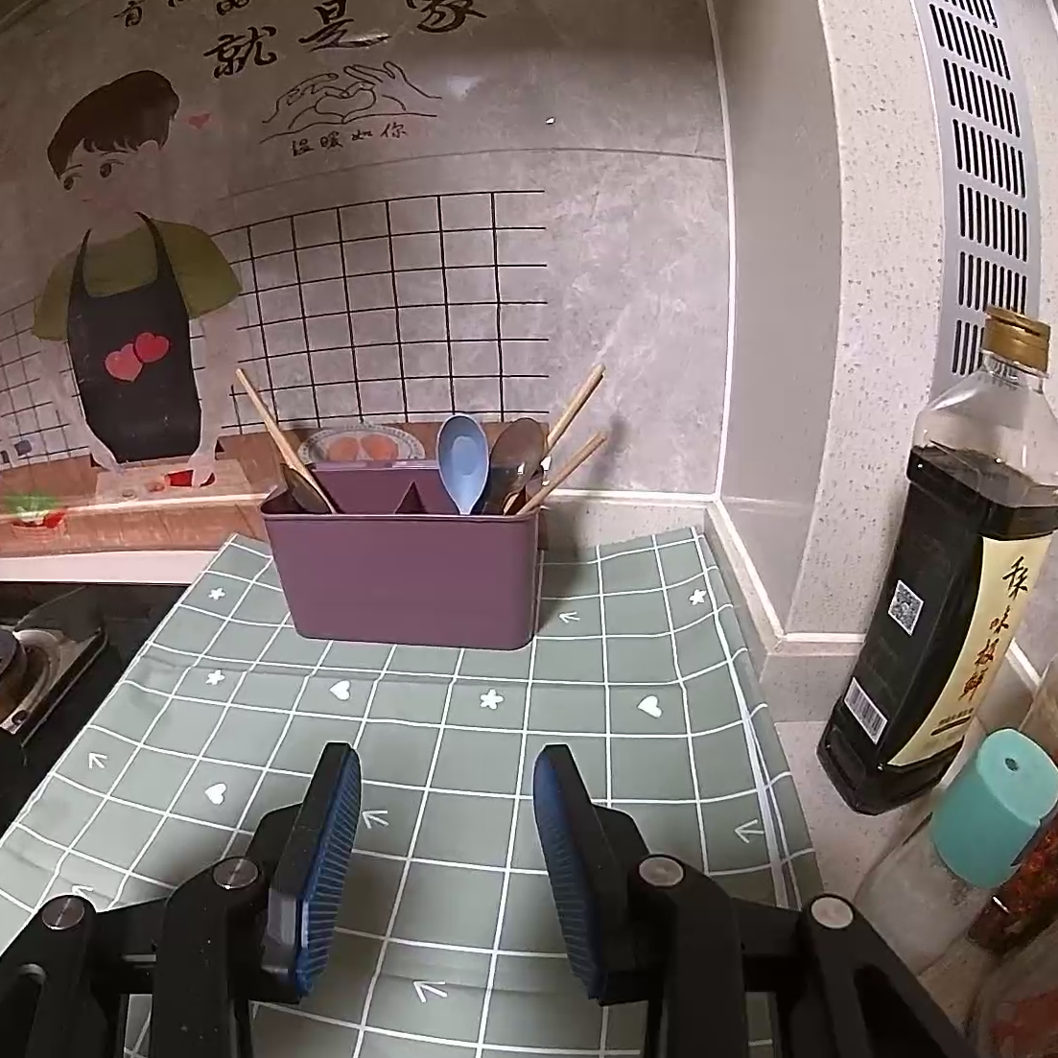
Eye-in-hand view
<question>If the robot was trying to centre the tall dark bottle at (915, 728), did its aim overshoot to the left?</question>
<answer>yes</answer>
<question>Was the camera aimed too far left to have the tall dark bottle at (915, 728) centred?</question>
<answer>yes</answer>
